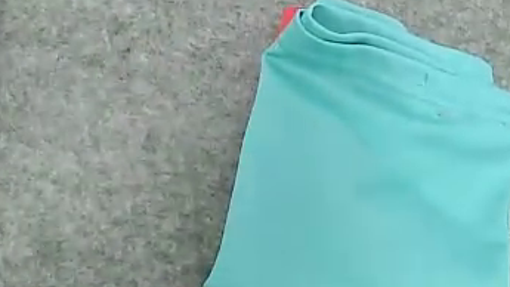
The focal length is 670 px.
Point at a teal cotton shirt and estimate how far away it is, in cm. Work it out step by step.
Location: (367, 231)
Endpoints: (242, 144), (508, 212)
Apparent size = √((508 - 242)² + (212 - 144)²) = 275 px
True size ≈ 13.4 cm
Distance from the camera = focal length · true size / apparent size = 670 · 13.4 / 275 = 32.6 cm
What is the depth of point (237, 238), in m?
0.306
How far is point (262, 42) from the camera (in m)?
0.368
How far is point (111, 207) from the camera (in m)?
0.323
